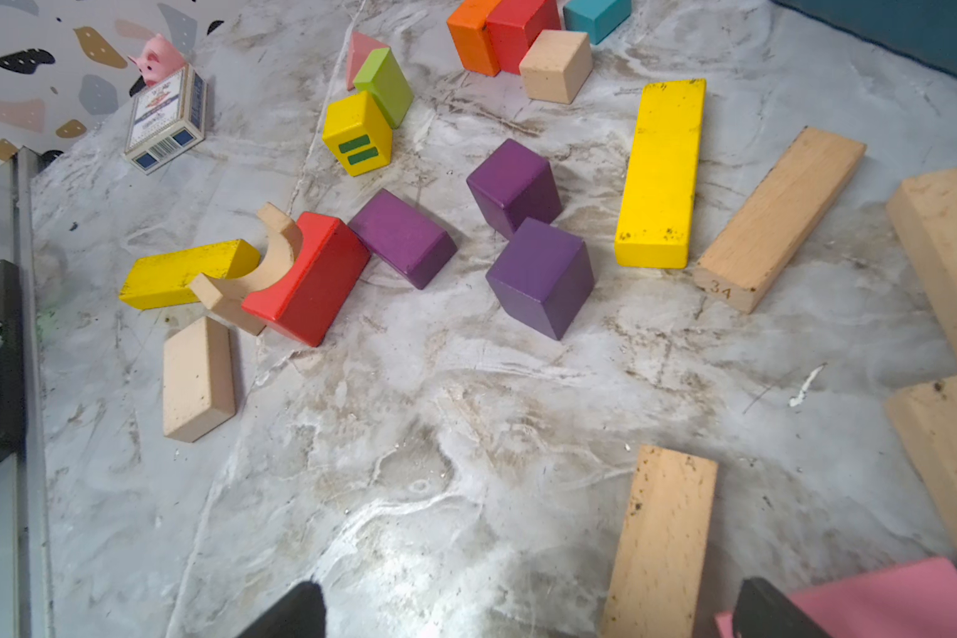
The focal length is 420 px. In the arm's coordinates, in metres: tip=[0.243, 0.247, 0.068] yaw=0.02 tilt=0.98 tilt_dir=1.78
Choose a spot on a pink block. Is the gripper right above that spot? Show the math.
Pink block: pixel (890, 632)
Spot straight below the gripper: (578, 603)
Gap right in the picture ≈ 0.082 m
Gap up in the picture ≈ -0.006 m
Picture right, in the arm's axes = (cos(yaw), sin(yaw)) = (cos(0.02), sin(0.02)) = (1.000, 0.020)
Picture up, in the arm's axes = (-sin(yaw), cos(yaw)) = (-0.020, 1.000)
Move = gap right × picture right + gap up × picture up = 0.082 × (1.000, 0.020) + (-0.006) × (-0.020, 1.000) = (0.082, -0.004) m
Target = tip + move = (0.243, 0.247) + (0.082, -0.004) = (0.325, 0.243) m
Length of the move = √(0.082² + (-0.004)²) = 0.082 m
Lined up (within 0.02 m)? 0.082 ≥ 0.02, so no
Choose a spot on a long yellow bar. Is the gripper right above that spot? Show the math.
Long yellow bar: pixel (658, 177)
Spot straight below the gripper: (578, 603)
Gap right in the picture ≈ 0.046 m
Gap up in the picture ≈ 0.151 m
Picture right, in the arm's axes = (cos(yaw), sin(yaw)) = (cos(0.02), sin(0.02)) = (1.000, 0.020)
Picture up, in the arm's axes = (-sin(yaw), cos(yaw)) = (-0.020, 1.000)
Move = gap right × picture right + gap up × picture up = 0.046 × (1.000, 0.020) + 0.151 × (-0.020, 1.000) = (0.043, 0.152) m
Target = tip + move = (0.243, 0.247) + (0.043, 0.152) = (0.286, 0.399) m
Length of the move = √(0.043² + 0.152²) = 0.158 m
Lined up (within 0.02 m)? 0.158 ≥ 0.02, so no
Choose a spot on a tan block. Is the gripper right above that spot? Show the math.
Tan block: pixel (655, 576)
Spot straight below the gripper: (578, 603)
Gap right in the picture ≈ 0.026 m
Gap up in the picture ≈ 0.006 m
Picture right, in the arm's axes = (cos(yaw), sin(yaw)) = (cos(0.02), sin(0.02)) = (1.000, 0.020)
Picture up, in the arm's axes = (-sin(yaw), cos(yaw)) = (-0.020, 1.000)
Move = gap right × picture right + gap up × picture up = 0.026 × (1.000, 0.020) + 0.006 × (-0.020, 1.000) = (0.026, 0.007) m
Target = tip + move = (0.243, 0.247) + (0.026, 0.007) = (0.269, 0.254) m
Length of the move = √(0.026² + 0.007²) = 0.027 m
Lined up (within 0.02 m)? 0.027 ≥ 0.02, so no
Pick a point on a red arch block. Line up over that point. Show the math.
Red arch block: pixel (310, 281)
Spot straight below the gripper: (578, 603)
Gap right in the picture ≈ -0.121 m
Gap up in the picture ≈ 0.129 m
Picture right, in the arm's axes = (cos(yaw), sin(yaw)) = (cos(0.02), sin(0.02)) = (1.000, 0.020)
Picture up, in the arm's axes = (-sin(yaw), cos(yaw)) = (-0.020, 1.000)
Move = gap right × picture right + gap up × picture up = -0.121 × (1.000, 0.020) + 0.129 × (-0.020, 1.000) = (-0.124, 0.127) m
Target = tip + move = (0.243, 0.247) + (-0.124, 0.127) = (0.119, 0.374) m
Length of the move = √((-0.124)² + 0.127²) = 0.177 m
Lined up already (within 0.02 m)? 0.177 ≥ 0.02, so no
